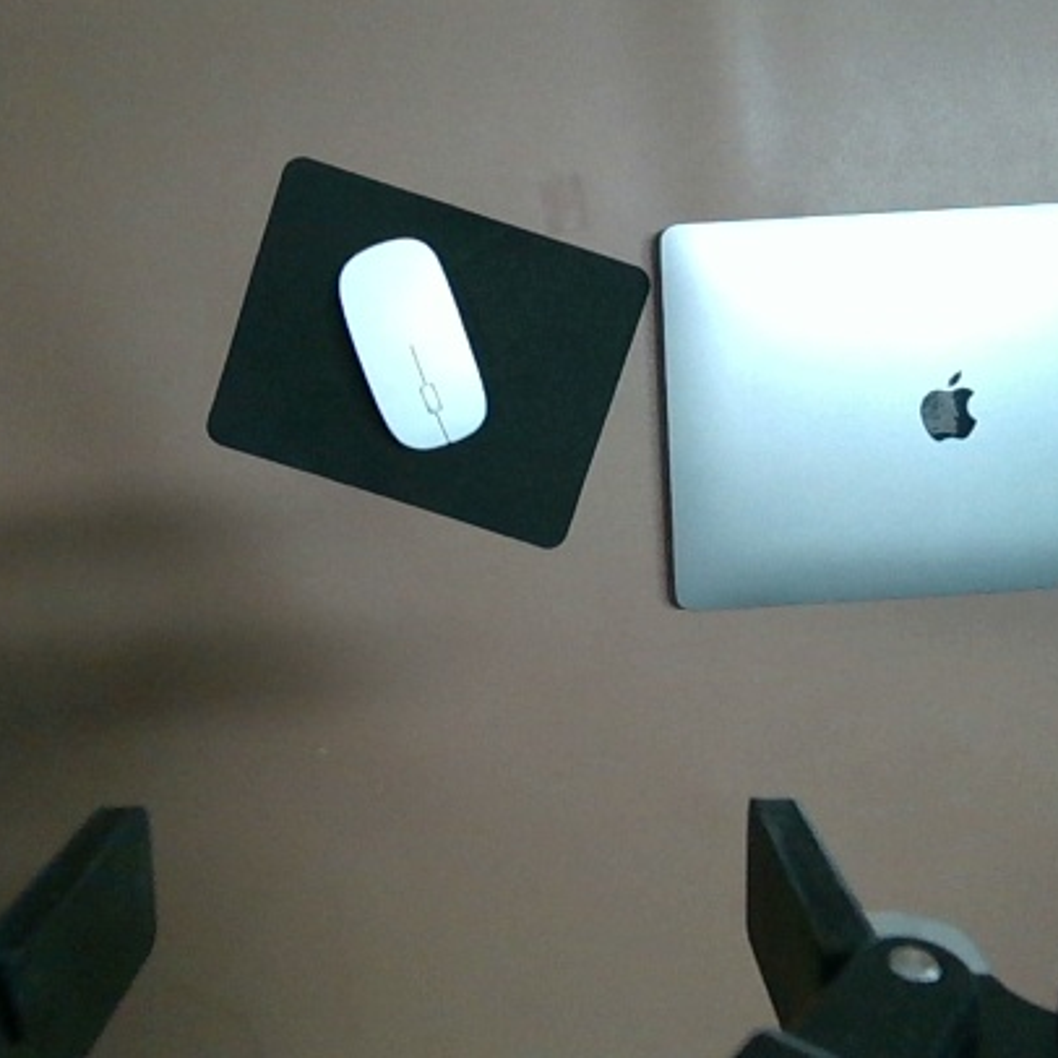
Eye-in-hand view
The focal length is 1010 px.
Counting objects from the left edge of the photo, would the silver laptop be counted before the mouse? Answer: No.
If the silver laptop shifted slightly right in the frame, would the horizontal distance between the silver laptop and the mouse shrink? Answer: No.
